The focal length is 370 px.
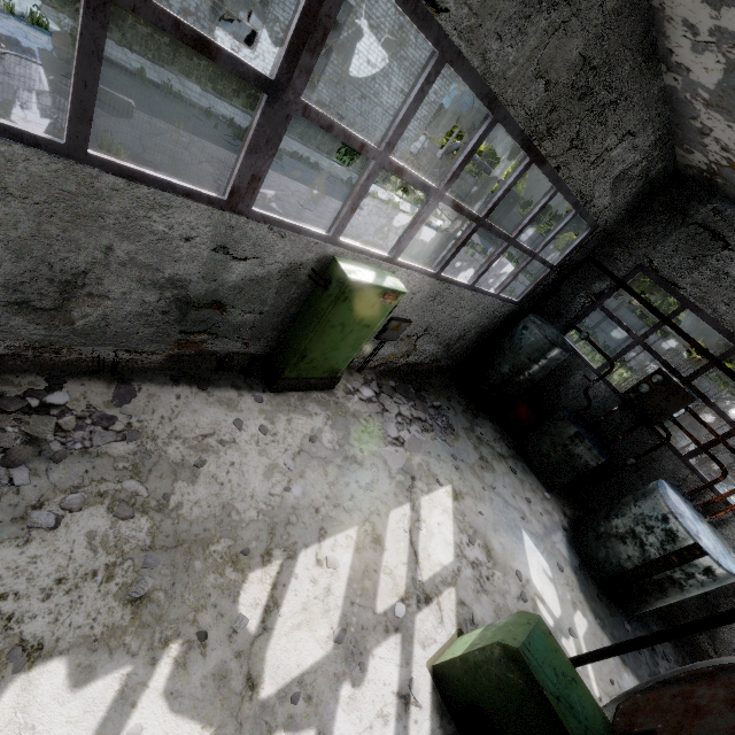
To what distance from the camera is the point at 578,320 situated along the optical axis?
32.2ft

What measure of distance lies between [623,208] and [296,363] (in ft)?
27.1

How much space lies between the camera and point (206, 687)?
3.29 metres

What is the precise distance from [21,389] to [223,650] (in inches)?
139

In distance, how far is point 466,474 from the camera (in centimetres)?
783

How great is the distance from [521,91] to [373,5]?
26.8 m

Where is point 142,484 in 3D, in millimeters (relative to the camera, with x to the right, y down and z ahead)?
(-2518, 1307, 4121)

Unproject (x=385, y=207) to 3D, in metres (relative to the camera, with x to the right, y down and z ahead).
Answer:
(1.08, -9.68, 22.20)

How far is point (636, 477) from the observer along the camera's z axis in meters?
8.90

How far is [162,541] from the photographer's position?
3.85m

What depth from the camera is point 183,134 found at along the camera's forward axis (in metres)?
11.9

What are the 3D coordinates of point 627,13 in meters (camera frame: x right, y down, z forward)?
(3.17, -4.31, 4.47)

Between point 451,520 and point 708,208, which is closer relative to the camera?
point 451,520

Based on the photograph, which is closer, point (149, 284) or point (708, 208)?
point (149, 284)

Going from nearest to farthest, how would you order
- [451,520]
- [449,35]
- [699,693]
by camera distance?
1. [449,35]
2. [699,693]
3. [451,520]

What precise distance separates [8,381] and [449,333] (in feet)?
25.8

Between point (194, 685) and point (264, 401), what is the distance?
355cm

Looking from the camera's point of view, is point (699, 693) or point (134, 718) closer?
point (134, 718)

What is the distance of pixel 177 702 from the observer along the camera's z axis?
10.2ft

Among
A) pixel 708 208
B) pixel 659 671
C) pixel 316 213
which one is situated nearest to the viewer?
pixel 659 671

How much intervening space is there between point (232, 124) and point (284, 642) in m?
17.8

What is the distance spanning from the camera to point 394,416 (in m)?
7.66

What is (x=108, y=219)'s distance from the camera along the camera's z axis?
3.44 m
